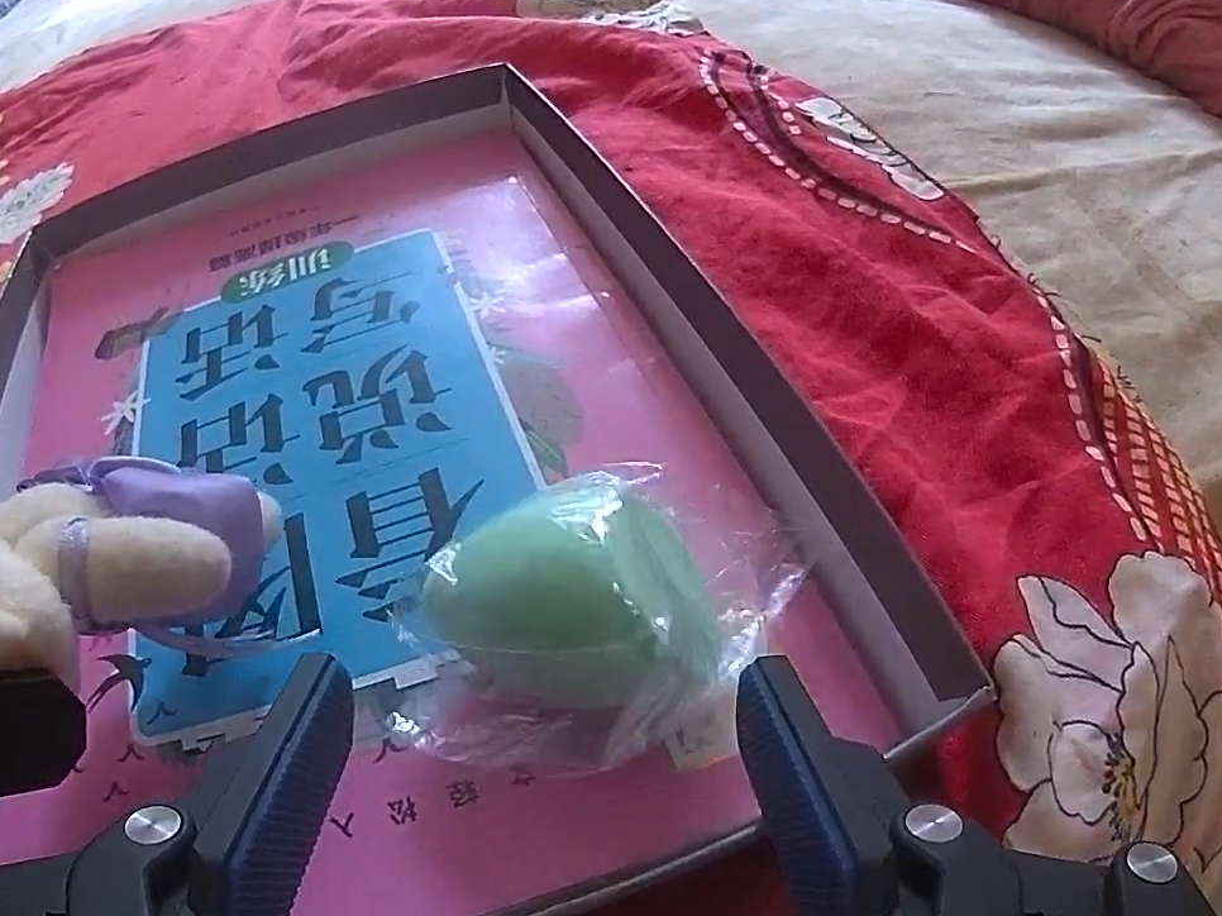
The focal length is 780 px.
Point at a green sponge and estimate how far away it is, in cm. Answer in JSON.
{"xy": [577, 596], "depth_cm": 13.2}
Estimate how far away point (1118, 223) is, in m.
0.249
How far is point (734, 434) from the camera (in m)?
0.196
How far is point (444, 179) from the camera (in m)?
0.296
